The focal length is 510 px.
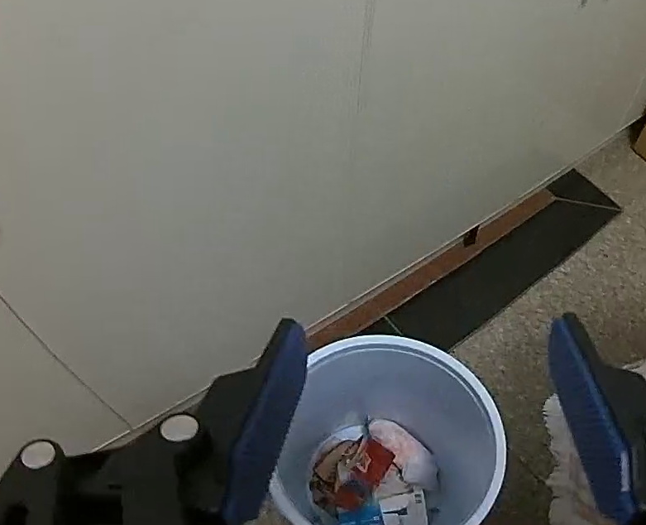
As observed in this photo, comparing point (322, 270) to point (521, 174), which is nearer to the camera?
point (322, 270)

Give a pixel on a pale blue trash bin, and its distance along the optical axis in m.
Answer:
[463, 395], 0.539 m

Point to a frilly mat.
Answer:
[575,474]

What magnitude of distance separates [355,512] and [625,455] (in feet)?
2.069

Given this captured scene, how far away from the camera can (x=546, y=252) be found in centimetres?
92.6

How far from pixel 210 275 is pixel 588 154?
87.5 centimetres

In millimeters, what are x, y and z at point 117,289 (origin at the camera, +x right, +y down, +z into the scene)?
(-198, 30, 459)

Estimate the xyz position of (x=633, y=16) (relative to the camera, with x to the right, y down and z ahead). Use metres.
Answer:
(0.499, -0.401, 0.649)

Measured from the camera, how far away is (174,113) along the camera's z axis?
0.357 metres

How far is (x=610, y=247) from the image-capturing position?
926mm

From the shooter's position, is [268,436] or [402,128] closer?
[268,436]

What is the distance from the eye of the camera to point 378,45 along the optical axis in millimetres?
422

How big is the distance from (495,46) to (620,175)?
2.396 feet

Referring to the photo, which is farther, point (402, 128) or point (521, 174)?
point (521, 174)

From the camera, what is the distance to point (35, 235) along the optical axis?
0.357 meters

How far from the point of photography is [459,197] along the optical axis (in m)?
0.753

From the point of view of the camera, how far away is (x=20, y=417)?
19.67 inches

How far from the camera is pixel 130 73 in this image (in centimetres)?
30.9

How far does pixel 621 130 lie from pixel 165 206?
3.793ft
